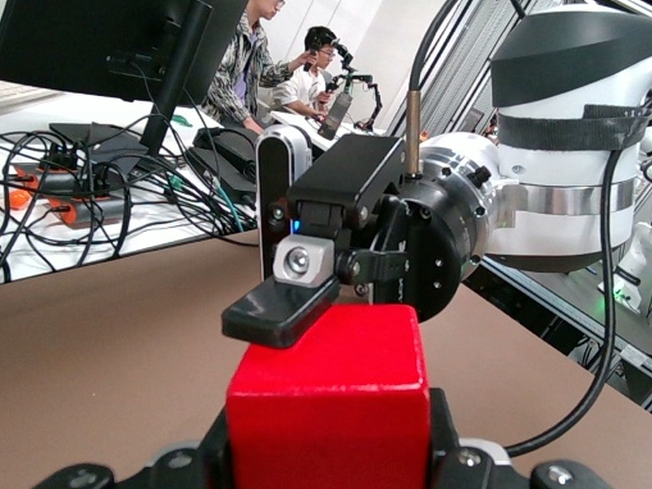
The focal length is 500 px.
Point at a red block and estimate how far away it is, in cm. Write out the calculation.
Position in the image: (328, 412)
Edges: (228, 416), (429, 416)
Size in the image = 429 - 228 = 201 px
Physical size: about 4.6 cm
Depth = focal length * physical size / size in the image = 500 * 4.6 / 201 = 11.4 cm
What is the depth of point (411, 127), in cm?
26.9
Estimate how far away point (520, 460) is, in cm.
75.8
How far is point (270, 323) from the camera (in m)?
0.132
